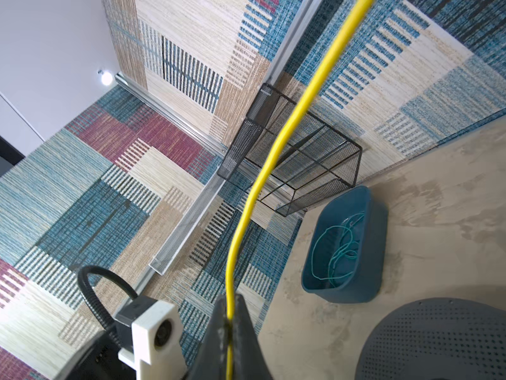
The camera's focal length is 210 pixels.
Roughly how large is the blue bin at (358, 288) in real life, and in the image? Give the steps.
Physical size ≈ 24.8 cm
Opposite edges: (339, 302), (350, 189)
Apparent size = √((350 − 339)² + (302 − 189)²) = 114 px
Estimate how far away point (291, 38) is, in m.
0.431
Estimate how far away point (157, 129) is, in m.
0.882
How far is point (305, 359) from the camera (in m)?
0.445
